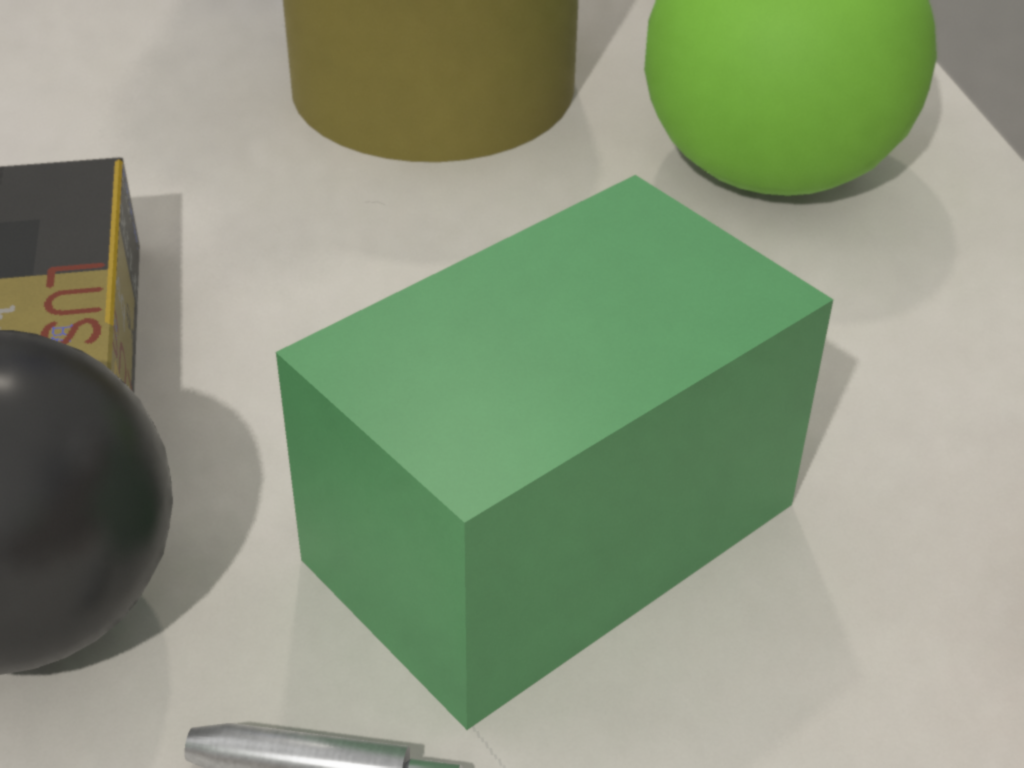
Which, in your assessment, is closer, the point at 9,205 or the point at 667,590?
the point at 667,590

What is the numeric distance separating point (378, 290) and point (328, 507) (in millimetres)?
109

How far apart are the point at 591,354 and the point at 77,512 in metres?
0.099

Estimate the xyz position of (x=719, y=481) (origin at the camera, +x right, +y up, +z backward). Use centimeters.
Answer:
(4.3, -2.0, -30.7)

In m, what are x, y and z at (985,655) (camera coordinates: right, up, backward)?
(0.098, -0.056, -0.307)

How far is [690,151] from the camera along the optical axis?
1.351 feet

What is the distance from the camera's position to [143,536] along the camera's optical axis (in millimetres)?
279

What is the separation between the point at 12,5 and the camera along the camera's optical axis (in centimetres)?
50.8

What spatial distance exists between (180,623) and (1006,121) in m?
1.809

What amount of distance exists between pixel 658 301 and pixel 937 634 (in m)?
0.092

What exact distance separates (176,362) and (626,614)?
135mm

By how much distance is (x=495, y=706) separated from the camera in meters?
0.294

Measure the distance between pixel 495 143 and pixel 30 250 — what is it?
0.145 metres

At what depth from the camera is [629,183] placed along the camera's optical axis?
327 millimetres

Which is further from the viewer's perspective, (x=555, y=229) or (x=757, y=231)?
(x=757, y=231)

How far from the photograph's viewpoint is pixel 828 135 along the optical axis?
38.8cm

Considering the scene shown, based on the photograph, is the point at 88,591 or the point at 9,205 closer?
the point at 88,591

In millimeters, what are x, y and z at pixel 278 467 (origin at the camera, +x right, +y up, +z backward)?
(-54, -19, -344)

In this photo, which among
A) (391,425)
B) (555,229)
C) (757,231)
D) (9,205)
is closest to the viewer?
(391,425)

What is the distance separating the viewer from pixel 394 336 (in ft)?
0.942

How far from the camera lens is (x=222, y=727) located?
0.918 ft

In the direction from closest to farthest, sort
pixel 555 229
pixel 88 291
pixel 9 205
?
pixel 555 229
pixel 88 291
pixel 9 205

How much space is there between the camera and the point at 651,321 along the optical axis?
29.2 cm
